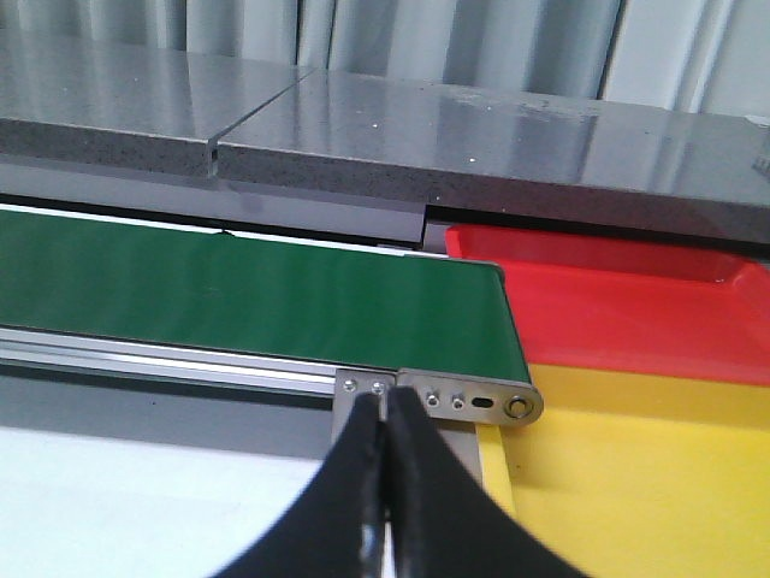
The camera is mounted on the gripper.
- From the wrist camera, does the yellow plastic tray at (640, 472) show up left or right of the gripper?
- right
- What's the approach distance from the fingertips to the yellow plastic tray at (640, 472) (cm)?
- 20.2 centimetres in the pointing direction.
